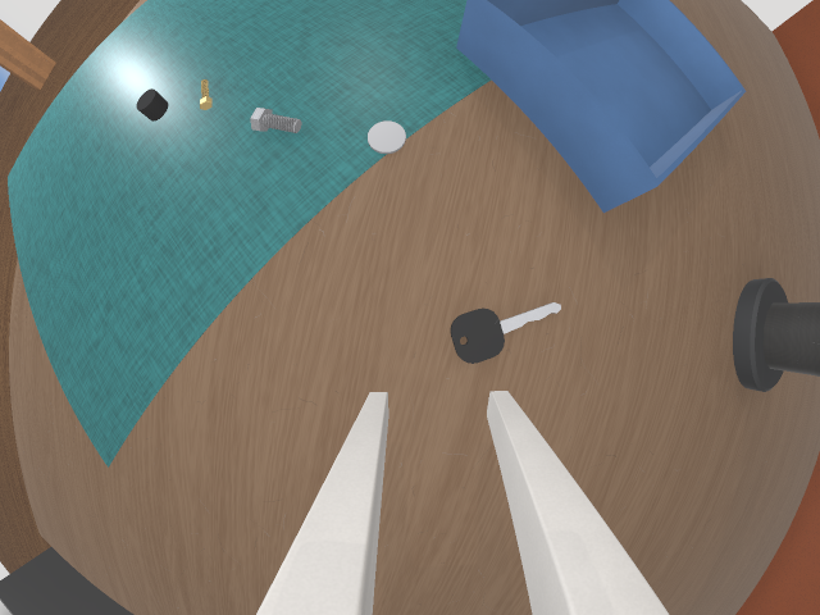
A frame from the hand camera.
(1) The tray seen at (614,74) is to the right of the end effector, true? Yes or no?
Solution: Yes
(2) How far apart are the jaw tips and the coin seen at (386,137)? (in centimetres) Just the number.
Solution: 12.7
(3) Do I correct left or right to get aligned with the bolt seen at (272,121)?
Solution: left
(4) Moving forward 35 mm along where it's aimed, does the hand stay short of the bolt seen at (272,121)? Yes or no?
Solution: Yes
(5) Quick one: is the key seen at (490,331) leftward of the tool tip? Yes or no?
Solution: No
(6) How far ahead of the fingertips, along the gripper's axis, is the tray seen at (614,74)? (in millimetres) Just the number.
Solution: 106
